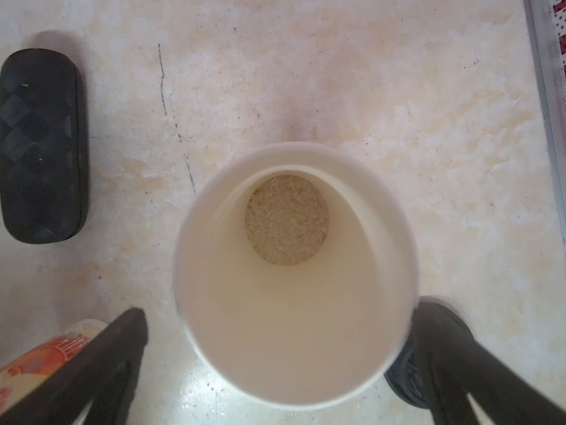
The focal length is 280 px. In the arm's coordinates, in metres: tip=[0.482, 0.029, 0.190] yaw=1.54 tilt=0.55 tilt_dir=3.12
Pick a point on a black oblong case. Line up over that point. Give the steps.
Black oblong case: at (43, 159)
Where the gripper would land: (278, 246)
Error right in the image ≈ -0.206 m
Error up in the image ≈ 0.073 m
Image right, in the arm's axes = (cos(yaw), sin(yaw)) = (cos(1.54), sin(1.54)) = (0.031, 1.000)
Image up, in the arm's axes = (-sin(yaw), cos(yaw)) = (-1.000, 0.031)
Move = error right × image right + error up × image up = -0.206 × (0.031, 1.000) + 0.073 × (-1.000, 0.031) = (-0.079, -0.204) m
Goal = tip + move = (0.482, 0.029) + (-0.079, -0.204) = (0.403, -0.175) m
Distance to move = √((-0.079)² + (-0.204)²) = 0.219 m
Already lined up (within 0.02 m)? 0.219 ≥ 0.02, so no
